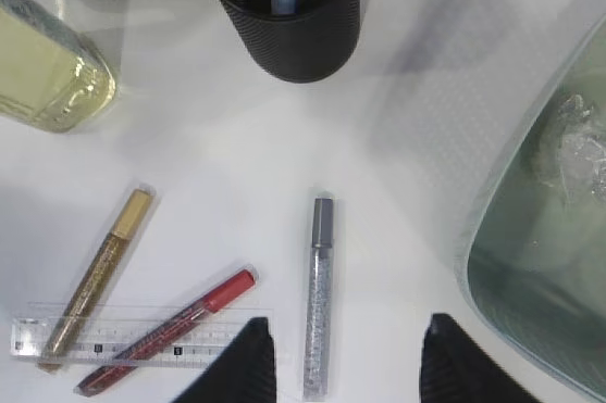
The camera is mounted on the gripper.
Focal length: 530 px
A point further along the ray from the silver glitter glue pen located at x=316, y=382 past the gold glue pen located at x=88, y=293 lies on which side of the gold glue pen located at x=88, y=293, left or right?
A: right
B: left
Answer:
B: left
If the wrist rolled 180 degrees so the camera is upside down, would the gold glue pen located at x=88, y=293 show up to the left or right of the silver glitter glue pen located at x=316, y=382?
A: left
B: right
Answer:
B: right
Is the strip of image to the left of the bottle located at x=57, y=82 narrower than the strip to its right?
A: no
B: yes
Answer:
B: yes
